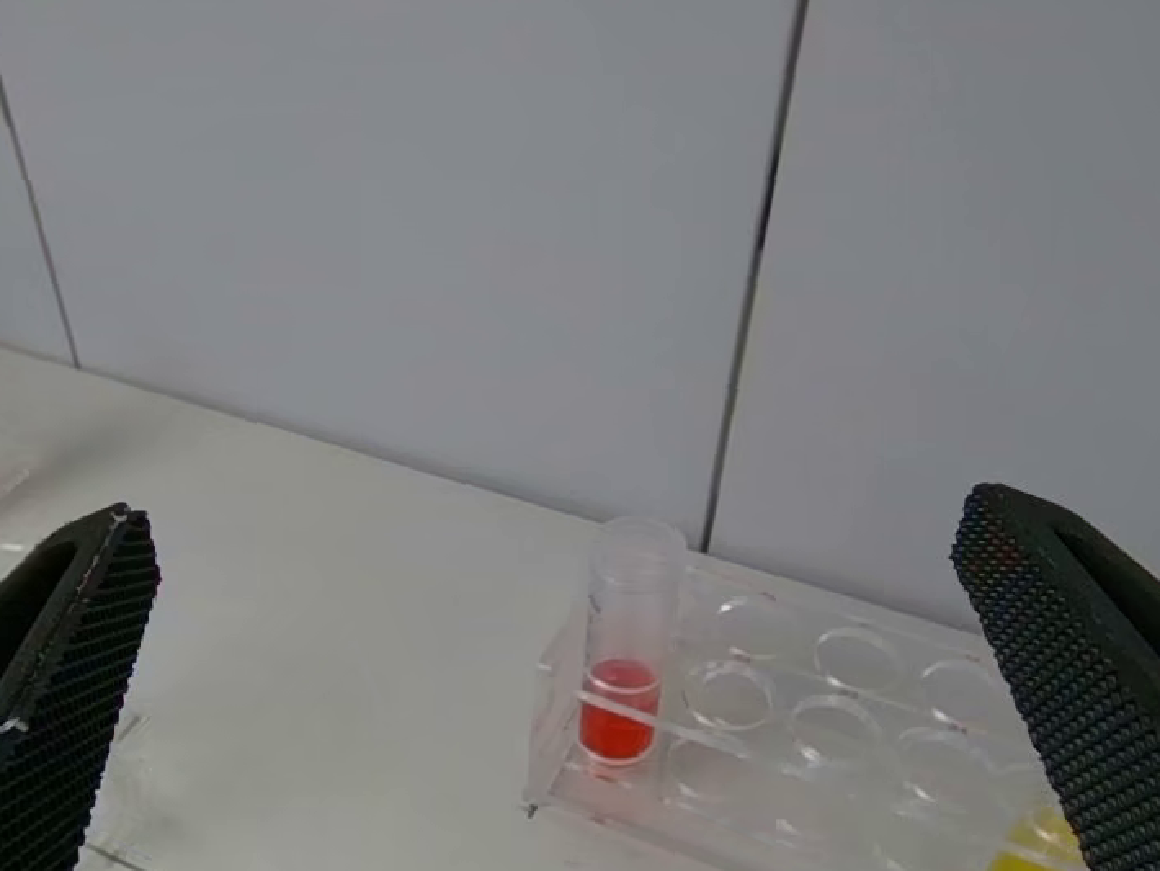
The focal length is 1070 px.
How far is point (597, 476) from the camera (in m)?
0.53
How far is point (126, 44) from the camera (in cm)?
49.7
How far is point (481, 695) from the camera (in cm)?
45.1
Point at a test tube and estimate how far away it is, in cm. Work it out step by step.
Pixel: (636, 556)
Opposite edges: (585, 637), (670, 652)
Size in the image = √((670 - 585)² + (652 - 637)²) = 86 px
Actual size ≈ 2.9 cm
Distance from the camera = focal length · actual size / size in the image = 1070 · 2.9 / 86 = 36.1 cm
